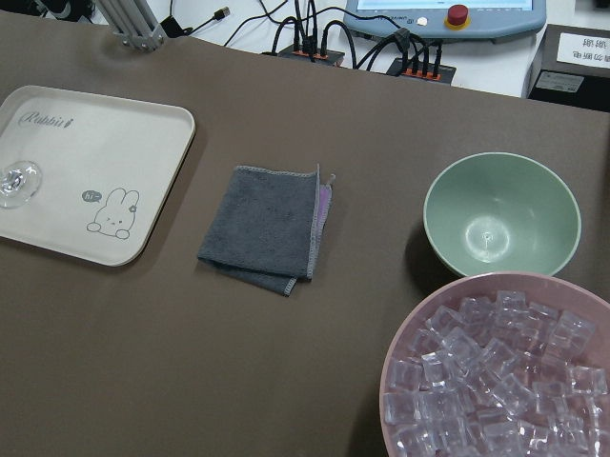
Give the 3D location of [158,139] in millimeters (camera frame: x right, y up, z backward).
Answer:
(-191, 114, -571)

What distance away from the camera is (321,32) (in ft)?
2.434

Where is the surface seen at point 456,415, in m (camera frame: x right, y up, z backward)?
(0.112, -0.141, -0.328)

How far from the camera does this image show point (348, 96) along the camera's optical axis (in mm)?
550

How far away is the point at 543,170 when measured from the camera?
40.8 cm

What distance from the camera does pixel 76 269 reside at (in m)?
0.514

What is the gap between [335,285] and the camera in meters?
0.456

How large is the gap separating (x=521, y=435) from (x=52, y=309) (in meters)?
0.484

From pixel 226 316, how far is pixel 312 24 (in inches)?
21.14

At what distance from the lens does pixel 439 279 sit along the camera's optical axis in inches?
17.44

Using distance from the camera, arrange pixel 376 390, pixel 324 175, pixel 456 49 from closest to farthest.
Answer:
pixel 376 390 → pixel 324 175 → pixel 456 49

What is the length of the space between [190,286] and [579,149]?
446 mm

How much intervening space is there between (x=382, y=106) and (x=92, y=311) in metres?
0.411

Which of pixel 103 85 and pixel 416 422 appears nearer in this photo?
pixel 416 422

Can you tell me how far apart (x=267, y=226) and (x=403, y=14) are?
42.7cm

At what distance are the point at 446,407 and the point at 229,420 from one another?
0.207 meters

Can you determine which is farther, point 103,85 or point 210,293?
point 103,85

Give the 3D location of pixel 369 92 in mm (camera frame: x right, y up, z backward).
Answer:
(78, 167, -547)

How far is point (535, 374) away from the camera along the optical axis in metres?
0.357

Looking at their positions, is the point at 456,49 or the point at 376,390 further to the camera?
the point at 456,49

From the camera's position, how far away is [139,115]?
59.2 cm

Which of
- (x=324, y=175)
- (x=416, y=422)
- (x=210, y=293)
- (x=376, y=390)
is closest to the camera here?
(x=416, y=422)

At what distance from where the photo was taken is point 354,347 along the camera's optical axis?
0.429m
